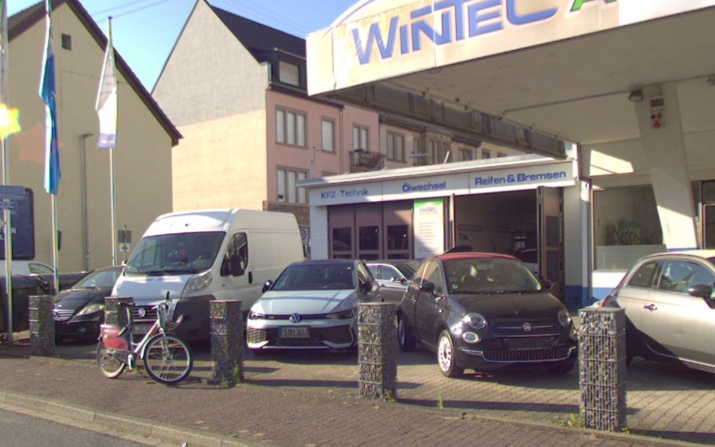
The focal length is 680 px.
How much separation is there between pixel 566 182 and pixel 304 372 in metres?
11.2

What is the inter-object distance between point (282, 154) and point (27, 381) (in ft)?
104

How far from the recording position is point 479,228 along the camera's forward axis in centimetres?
2245

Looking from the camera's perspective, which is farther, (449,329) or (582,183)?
(582,183)

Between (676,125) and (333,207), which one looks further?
(333,207)

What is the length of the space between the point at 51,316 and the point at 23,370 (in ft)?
4.82

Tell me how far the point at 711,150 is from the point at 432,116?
7278 mm

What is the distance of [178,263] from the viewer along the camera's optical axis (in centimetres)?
1282

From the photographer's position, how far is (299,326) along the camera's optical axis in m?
9.65

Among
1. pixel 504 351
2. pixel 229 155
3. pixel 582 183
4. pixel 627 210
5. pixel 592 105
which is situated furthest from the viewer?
pixel 229 155

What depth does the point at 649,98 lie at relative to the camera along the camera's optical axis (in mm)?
10815

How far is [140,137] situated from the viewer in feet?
106

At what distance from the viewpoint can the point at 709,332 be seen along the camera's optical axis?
742 cm

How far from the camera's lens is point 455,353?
8265 mm

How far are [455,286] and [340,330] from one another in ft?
6.33

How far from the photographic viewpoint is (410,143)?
5157 cm

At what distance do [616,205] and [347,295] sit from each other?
11.0 meters

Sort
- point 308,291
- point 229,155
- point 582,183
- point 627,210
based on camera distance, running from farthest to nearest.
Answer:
point 229,155, point 627,210, point 582,183, point 308,291

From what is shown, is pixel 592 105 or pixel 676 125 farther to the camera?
pixel 592 105

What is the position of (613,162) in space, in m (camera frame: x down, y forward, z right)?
(-1.35, 16.12, 5.91)

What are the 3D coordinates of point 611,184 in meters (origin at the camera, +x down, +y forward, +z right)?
(-0.91, 16.80, 6.10)

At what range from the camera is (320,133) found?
43081 millimetres

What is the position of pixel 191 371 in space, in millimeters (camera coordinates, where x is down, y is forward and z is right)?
(1872, 8641, -2163)
